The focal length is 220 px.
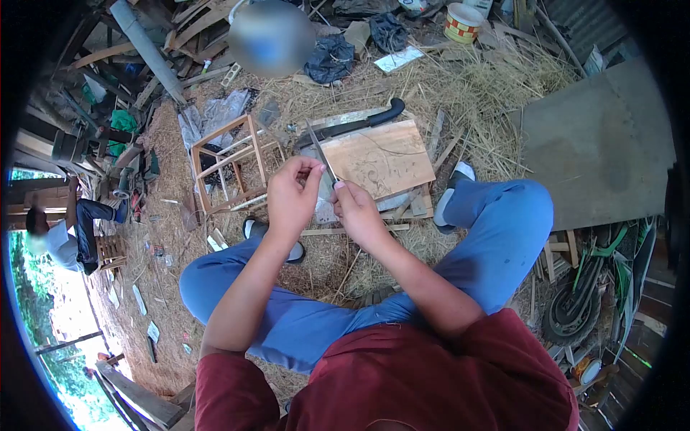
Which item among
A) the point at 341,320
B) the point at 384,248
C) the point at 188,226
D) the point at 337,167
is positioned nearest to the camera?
the point at 384,248

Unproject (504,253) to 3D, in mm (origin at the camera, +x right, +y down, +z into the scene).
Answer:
(274, 60, 306)

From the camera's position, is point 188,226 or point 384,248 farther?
point 188,226

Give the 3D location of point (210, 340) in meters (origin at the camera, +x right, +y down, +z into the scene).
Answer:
(-0.225, 0.201, 0.274)

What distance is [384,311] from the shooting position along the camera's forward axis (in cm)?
45.8

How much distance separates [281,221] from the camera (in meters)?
0.31

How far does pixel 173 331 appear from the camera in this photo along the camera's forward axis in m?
0.93

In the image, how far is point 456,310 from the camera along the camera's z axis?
314mm

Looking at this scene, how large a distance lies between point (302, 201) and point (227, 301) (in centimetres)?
20.0

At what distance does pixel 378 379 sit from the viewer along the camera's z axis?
0.21 metres

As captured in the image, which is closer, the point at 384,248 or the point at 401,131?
the point at 384,248

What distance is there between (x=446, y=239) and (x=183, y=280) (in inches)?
32.86

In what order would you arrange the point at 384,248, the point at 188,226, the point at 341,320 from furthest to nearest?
1. the point at 188,226
2. the point at 341,320
3. the point at 384,248

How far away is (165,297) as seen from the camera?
0.94 meters

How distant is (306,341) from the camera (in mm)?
401

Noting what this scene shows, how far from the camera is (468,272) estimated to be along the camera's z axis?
35.5 cm

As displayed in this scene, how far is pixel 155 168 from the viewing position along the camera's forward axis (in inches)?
33.15

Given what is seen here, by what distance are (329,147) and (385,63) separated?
0.56 meters

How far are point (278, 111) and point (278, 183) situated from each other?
705mm

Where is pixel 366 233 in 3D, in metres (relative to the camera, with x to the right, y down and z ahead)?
(0.031, 0.022, 0.335)

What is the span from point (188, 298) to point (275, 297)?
187mm

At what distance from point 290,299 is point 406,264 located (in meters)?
0.25
